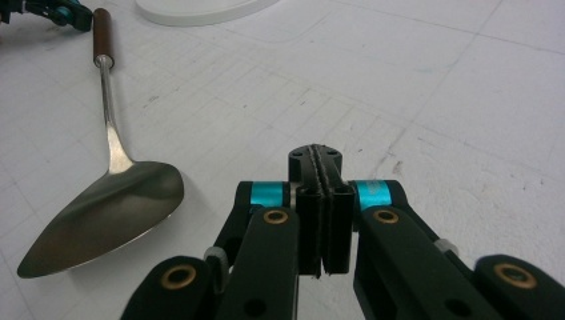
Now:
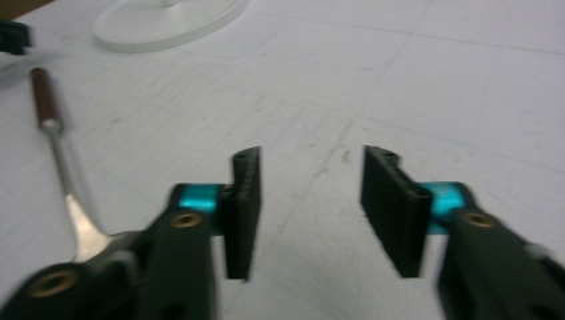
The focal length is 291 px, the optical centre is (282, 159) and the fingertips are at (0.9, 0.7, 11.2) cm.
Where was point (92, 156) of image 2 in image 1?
[128, 134]
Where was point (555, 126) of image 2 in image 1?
out of view
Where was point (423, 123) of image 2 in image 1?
[487, 140]
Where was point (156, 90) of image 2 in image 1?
[196, 69]
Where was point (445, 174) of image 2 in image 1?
[510, 202]
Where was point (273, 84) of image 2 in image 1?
[321, 76]
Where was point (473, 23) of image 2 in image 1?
[553, 28]
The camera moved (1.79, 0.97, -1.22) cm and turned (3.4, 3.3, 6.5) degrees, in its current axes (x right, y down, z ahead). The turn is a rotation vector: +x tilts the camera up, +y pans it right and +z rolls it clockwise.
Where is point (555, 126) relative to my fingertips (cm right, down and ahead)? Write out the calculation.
Same point in image 1: out of view, so can't triangulate
Estimated depth ≈ 18.0 cm
Right of the camera ≈ 17.1 cm
Down from the camera ≈ -2.1 cm
From the fingertips = (right, down, depth) − fingertips = (17.1, -2.1, 18.0) − (0.9, 0.7, 11.2) = (16.2, -2.8, 6.8) cm
Would the fingertips close on that exact spot? no
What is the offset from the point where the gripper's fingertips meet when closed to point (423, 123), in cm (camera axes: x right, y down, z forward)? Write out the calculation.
Same point in image 1: (487, 140)
Lens distortion: small
Corrected for the turn = (487, 140) rotated by (-3.4, -3.3, -6.5) degrees = (460, 136)
Shift in x = 460 − 423 = 37 px
Pixels from centre = 460 − 282 = 178 px
Depth = (focal length × move right − pixels from centre × move ahead) ÷ shift = (291 × 1.79 − 178 × (-1.22)) ÷ 37 = (520.89 − (-217.16)) ÷ 37 = 738.05 ÷ 37 = 19.9 cm
Right of the camera = (x − centre x) × depth ÷ focal length = (423 − 282) × 19.9 ÷ 291 = 9.6 cm
Down from the camera = (y − centre y) × depth ÷ focal length = (123 − 159) × 19.9 ÷ 291 = -2.5 cm
From the fingertips = (right, down, depth) − fingertips = (9.6, -2.5, 19.9) − (0.9, 0.7, 11.2) = (8.7, -3.2, 8.7) cm
Would the fingertips close on that exact spot? no
